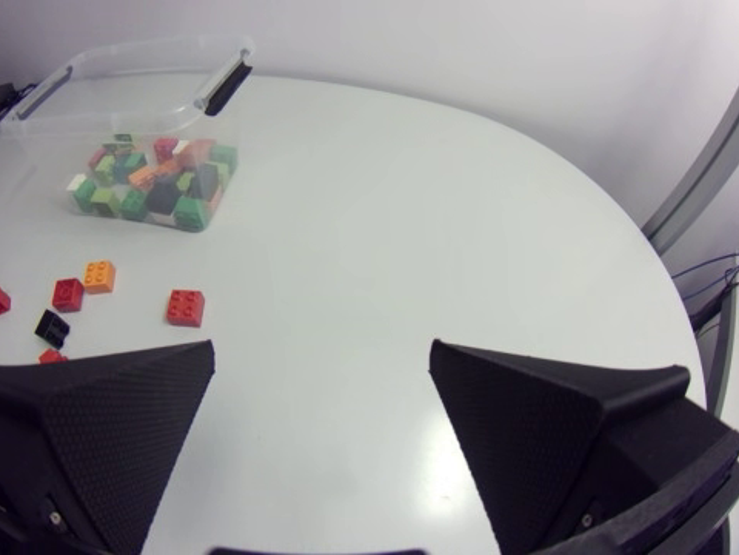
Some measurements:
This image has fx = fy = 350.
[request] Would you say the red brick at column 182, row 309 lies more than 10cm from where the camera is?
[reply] Yes
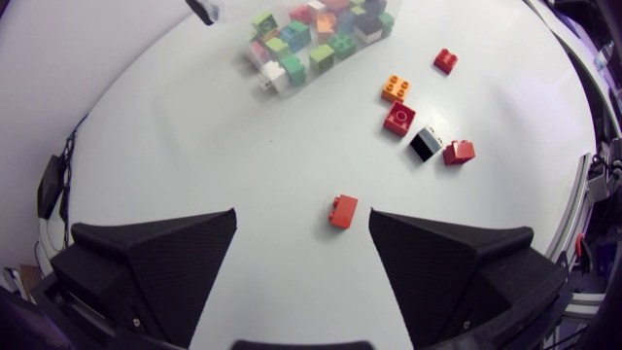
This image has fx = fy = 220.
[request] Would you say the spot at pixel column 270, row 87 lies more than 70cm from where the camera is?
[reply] No
